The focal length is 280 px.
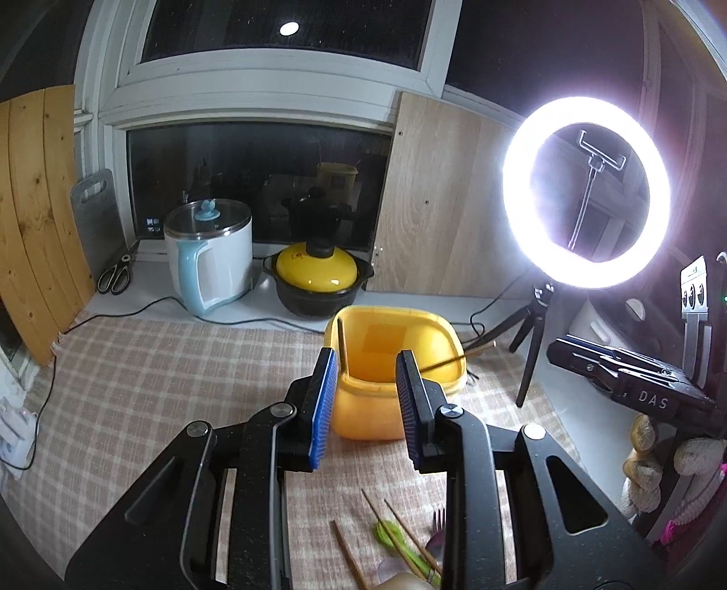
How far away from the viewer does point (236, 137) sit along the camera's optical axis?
0.475 meters

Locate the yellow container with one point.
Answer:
(395, 363)

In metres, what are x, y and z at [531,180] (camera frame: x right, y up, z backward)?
(0.217, 0.139, -0.297)

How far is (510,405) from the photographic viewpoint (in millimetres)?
391

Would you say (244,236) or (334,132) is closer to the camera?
(244,236)

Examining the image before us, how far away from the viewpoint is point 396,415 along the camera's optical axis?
26.7 centimetres

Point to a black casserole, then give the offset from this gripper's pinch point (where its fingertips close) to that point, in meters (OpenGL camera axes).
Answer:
(318, 282), offset (-0.072, 0.043, -0.310)

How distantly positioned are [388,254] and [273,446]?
0.514 meters

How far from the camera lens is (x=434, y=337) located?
326 millimetres

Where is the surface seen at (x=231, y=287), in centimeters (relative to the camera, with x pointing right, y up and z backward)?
(-23.3, 0.0, -45.4)

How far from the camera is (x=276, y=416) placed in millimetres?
73

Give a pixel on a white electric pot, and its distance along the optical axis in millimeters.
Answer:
[211, 259], 394 millimeters

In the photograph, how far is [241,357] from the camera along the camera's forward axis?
0.384 metres

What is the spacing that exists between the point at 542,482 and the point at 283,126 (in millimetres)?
611

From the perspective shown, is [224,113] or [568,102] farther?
[224,113]

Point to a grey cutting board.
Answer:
[93, 213]

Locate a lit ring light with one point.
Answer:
(586, 191)

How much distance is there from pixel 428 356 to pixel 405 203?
30.7cm

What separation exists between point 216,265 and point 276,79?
34.3cm

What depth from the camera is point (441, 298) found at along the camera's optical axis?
24.67 inches

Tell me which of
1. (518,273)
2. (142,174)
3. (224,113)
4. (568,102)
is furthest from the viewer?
(518,273)

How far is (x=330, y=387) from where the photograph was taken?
10.0cm

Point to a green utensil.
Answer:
(385, 535)
